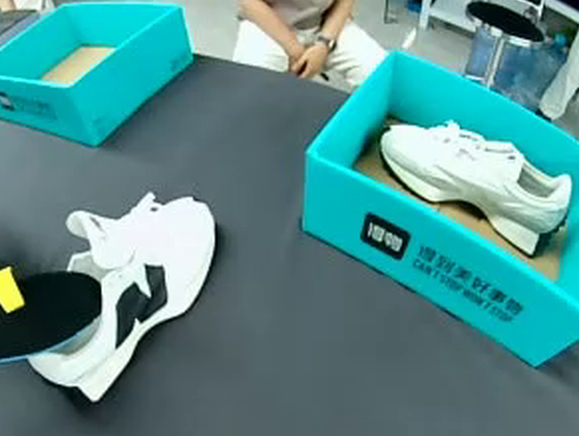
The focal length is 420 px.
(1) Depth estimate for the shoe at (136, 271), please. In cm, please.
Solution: The shoe at (136, 271) sits about 43.1 cm away.
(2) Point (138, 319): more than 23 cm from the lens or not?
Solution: yes
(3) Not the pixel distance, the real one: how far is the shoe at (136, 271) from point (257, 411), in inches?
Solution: About 8.0 in, straight-line.
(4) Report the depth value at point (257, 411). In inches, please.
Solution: Depth: 16.4 in.
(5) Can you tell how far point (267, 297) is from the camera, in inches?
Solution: It's about 19.8 in away.
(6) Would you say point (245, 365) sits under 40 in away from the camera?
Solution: yes
